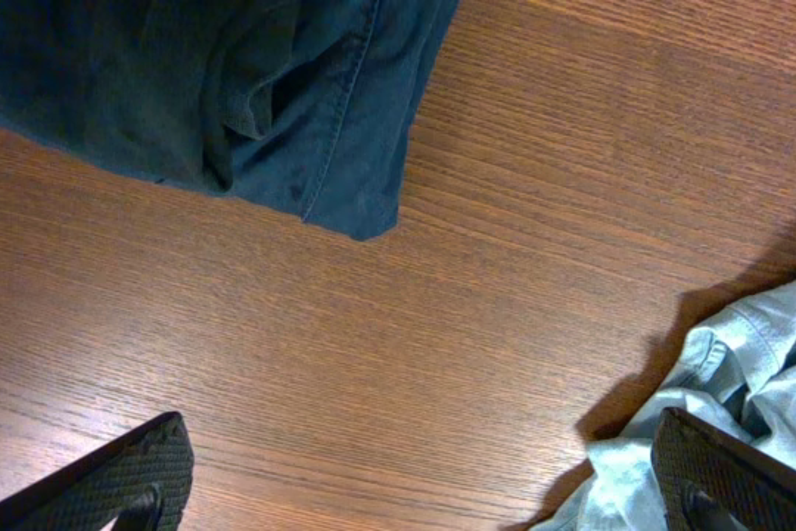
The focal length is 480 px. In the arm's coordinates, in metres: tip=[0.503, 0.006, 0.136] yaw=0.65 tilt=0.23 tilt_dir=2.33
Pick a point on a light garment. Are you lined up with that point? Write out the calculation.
Light garment: at (783, 375)
Where the gripper would land: (432, 270)
Offset right in the image ≈ 0.174 m
Offset up in the image ≈ -0.048 m
Image right, in the arm's axes = (cos(yaw), sin(yaw)) = (cos(0.65), sin(0.65)) = (0.796, 0.605)
Image up, in the arm's axes = (-sin(yaw), cos(yaw)) = (-0.605, 0.796)
Move = offset right * image right + offset up * image up = 0.174 * (0.796, 0.605) + (-0.048) * (-0.605, 0.796) = (0.168, 0.067) m
Goal = tip + move = (0.503, 0.006) + (0.168, 0.067) = (0.671, 0.073) m
Distance to move = sqrt(0.168^2 + 0.067^2) = 0.181 m
Lined up (within 0.02 m)? 0.181 >= 0.02, so no
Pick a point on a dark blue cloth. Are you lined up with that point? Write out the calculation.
Dark blue cloth: at (242, 98)
Where the gripper would land: (432, 270)
Offset right in the image ≈ -0.062 m
Offset up in the image ≈ 0.072 m
Image right, in the arm's axes = (cos(yaw), sin(yaw)) = (cos(0.65), sin(0.65)) = (0.796, 0.605)
Image up, in the arm's axes = (-sin(yaw), cos(yaw)) = (-0.605, 0.796)
Move = offset right * image right + offset up * image up = -0.062 * (0.796, 0.605) + 0.072 * (-0.605, 0.796) = (-0.093, 0.020) m
Goal = tip + move = (0.503, 0.006) + (-0.093, 0.020) = (0.410, 0.026) m
Distance to move = sqrt((-0.093)^2 + 0.020^2) = 0.095 m
Lined up (within 0.02 m)? 0.095 >= 0.02, so no
